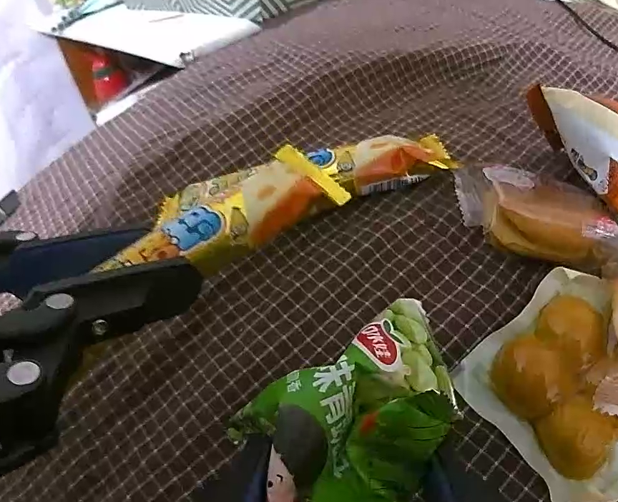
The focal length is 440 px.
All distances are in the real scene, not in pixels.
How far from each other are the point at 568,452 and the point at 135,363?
15.6 centimetres

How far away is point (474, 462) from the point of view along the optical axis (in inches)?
4.67

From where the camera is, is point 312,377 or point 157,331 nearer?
point 312,377

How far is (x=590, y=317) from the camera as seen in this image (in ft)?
0.383

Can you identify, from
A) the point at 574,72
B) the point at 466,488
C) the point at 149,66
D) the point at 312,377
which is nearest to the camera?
the point at 466,488

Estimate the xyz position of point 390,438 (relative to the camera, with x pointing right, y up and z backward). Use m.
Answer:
(0.019, -0.045, -0.097)

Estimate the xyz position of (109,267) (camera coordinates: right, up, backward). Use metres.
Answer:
(-0.063, -0.003, -0.129)

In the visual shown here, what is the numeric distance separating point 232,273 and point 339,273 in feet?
0.142

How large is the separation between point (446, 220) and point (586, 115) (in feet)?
0.241

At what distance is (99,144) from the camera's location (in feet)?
0.884

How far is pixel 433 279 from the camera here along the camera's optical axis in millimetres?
164

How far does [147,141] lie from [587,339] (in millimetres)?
244

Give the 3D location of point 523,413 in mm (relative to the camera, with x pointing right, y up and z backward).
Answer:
(67, -49, -119)

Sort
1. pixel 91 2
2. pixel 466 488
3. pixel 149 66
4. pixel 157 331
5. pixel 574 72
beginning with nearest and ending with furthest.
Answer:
pixel 466 488 < pixel 157 331 < pixel 574 72 < pixel 91 2 < pixel 149 66

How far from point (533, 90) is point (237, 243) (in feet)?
0.392

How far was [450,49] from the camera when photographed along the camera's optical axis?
0.830ft

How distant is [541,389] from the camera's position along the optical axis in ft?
0.378

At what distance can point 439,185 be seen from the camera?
0.623ft

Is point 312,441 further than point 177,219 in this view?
No

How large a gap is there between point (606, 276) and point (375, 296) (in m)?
0.084

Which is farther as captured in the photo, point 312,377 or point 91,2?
point 91,2

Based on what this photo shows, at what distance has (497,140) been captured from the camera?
8.34 inches

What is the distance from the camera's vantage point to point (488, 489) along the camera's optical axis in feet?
0.261
